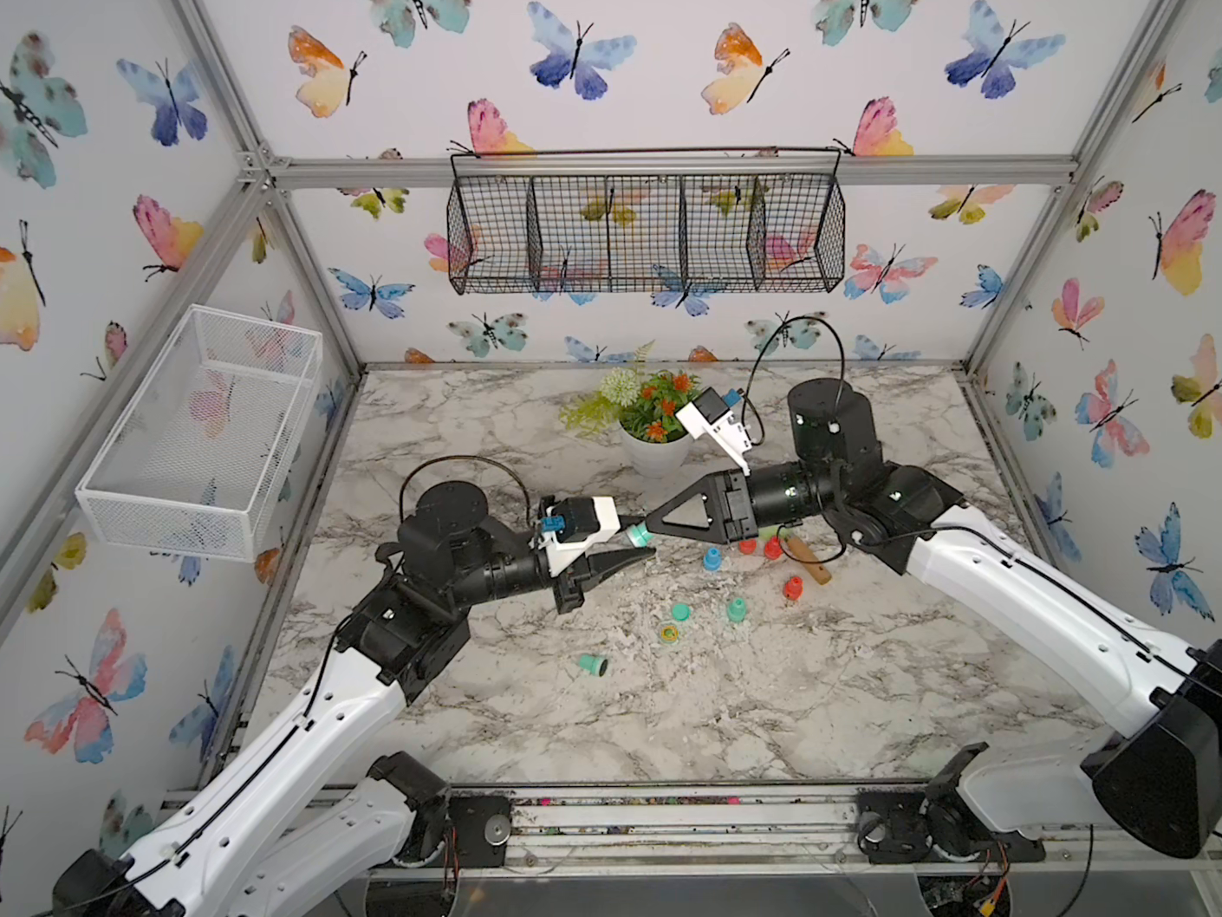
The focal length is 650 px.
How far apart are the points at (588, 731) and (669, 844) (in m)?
0.16
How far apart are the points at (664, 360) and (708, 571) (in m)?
0.47
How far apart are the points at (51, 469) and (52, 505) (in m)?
0.04
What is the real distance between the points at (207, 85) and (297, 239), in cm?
23.8
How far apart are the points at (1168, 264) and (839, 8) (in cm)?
52.2
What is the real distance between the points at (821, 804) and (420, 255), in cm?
98.1
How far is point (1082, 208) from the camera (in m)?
0.98
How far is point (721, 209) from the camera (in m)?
0.99
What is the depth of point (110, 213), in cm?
75.8
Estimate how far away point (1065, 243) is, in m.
1.02
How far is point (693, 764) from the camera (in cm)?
80.4
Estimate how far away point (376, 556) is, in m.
0.55
